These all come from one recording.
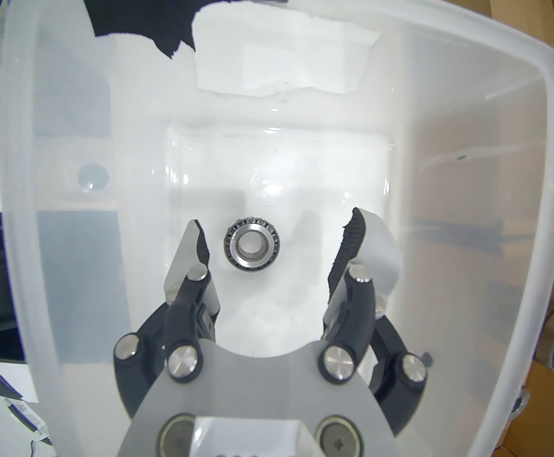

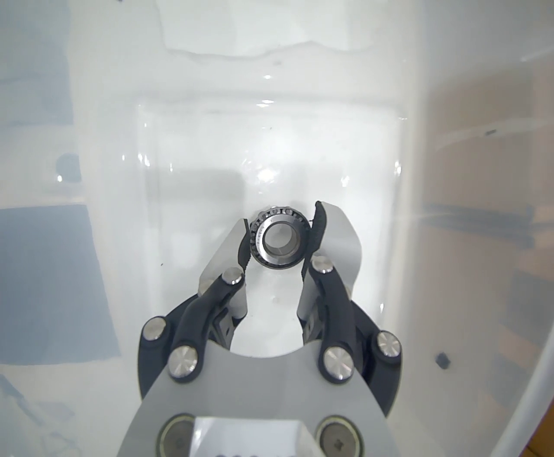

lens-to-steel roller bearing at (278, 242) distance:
130 millimetres
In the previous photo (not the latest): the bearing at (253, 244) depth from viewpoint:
143 millimetres
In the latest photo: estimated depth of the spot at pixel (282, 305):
151 millimetres
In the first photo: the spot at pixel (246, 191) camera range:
153 millimetres
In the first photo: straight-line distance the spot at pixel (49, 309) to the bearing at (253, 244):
168 millimetres
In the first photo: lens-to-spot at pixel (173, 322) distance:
69 millimetres
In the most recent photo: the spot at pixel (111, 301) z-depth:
135 millimetres
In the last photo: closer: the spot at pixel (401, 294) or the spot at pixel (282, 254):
the spot at pixel (282, 254)
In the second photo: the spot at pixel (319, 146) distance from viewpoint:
132 millimetres
